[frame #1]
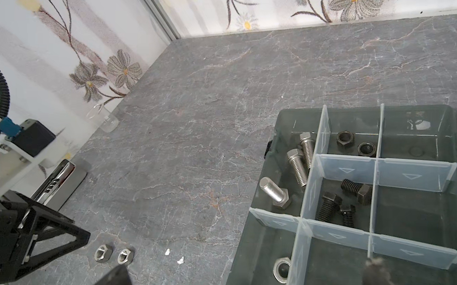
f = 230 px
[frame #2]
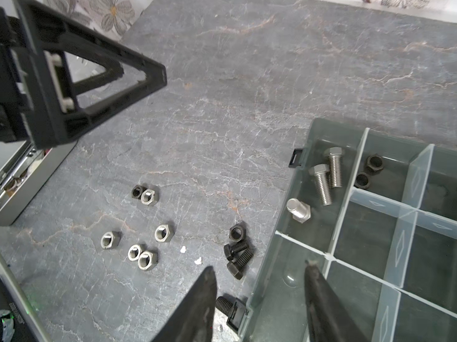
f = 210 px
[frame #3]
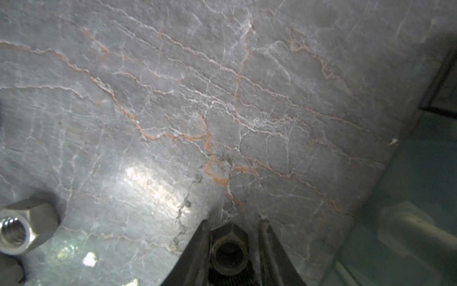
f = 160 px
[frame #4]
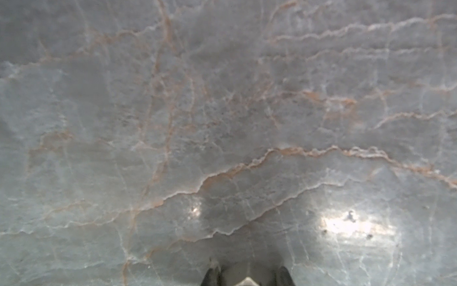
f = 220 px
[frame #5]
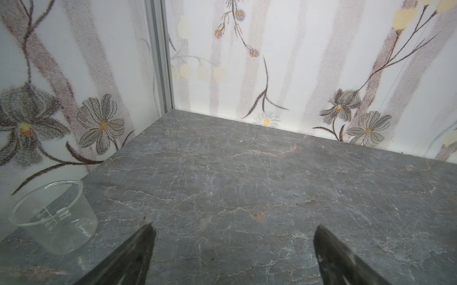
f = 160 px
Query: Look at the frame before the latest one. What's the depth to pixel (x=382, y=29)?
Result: 6 centimetres
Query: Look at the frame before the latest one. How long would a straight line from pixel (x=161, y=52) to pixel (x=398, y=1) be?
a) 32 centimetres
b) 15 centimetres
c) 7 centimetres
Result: c) 7 centimetres
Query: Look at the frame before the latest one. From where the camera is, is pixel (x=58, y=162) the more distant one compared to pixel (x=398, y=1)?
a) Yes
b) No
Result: a) Yes
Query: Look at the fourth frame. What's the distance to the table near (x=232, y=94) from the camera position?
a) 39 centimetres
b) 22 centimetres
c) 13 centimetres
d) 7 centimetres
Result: d) 7 centimetres
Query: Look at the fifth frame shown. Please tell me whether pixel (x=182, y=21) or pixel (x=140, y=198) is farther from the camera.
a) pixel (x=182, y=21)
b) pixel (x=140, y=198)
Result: a) pixel (x=182, y=21)
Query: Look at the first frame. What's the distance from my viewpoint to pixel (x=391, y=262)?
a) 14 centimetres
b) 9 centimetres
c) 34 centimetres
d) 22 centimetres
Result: d) 22 centimetres
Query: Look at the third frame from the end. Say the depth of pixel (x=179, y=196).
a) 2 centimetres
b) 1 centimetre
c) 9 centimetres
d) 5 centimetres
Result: c) 9 centimetres
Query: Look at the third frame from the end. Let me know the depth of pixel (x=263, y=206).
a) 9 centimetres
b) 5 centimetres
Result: a) 9 centimetres
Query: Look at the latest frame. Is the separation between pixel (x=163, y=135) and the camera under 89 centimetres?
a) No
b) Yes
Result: b) Yes
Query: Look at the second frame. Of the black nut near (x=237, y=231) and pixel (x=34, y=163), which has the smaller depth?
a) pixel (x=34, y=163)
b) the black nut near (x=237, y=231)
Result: b) the black nut near (x=237, y=231)
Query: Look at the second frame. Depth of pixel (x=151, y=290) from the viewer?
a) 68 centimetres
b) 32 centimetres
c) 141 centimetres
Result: b) 32 centimetres
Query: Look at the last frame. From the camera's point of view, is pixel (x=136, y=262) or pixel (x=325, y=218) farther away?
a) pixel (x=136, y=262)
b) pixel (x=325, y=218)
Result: b) pixel (x=325, y=218)
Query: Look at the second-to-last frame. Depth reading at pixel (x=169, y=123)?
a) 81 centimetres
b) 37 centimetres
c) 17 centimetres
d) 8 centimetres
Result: d) 8 centimetres
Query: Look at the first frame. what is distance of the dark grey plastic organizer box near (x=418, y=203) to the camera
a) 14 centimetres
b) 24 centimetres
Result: b) 24 centimetres
